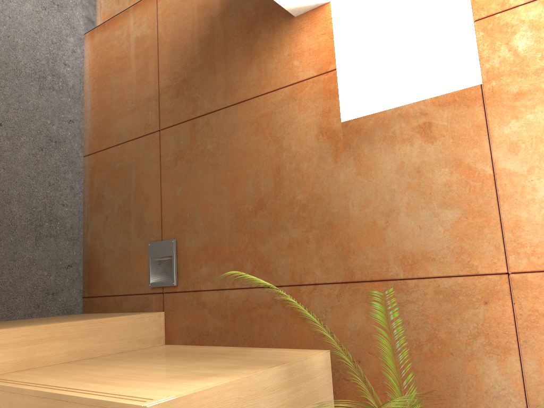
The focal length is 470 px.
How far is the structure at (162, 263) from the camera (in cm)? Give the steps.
Opposite edges: (162, 240), (163, 286)
True span ≈ 26.7 cm
Span in the image = √((163 − 162)² + (286 − 240)²) = 46 px
Depth = focal length × true span / span in the image = 470 × 26.7 / 46 = 272.8 cm
